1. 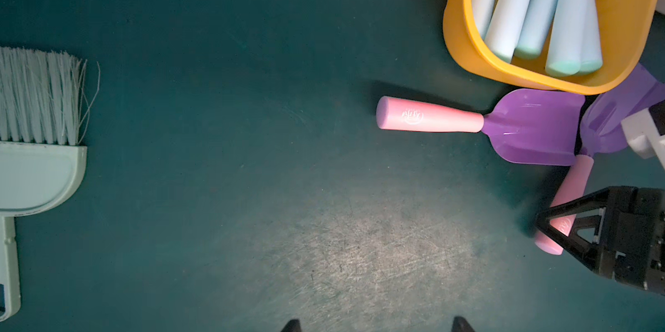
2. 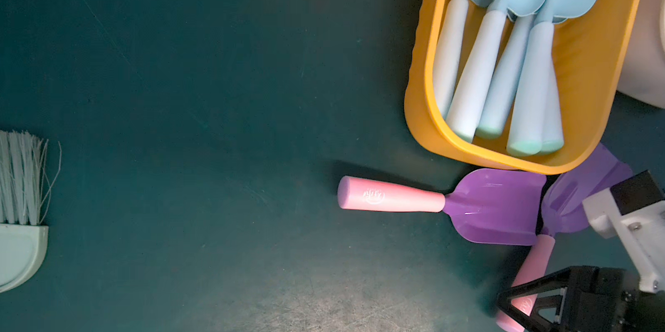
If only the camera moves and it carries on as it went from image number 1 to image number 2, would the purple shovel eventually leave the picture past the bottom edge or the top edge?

The bottom edge

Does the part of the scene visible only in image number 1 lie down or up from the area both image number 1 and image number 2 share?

Down

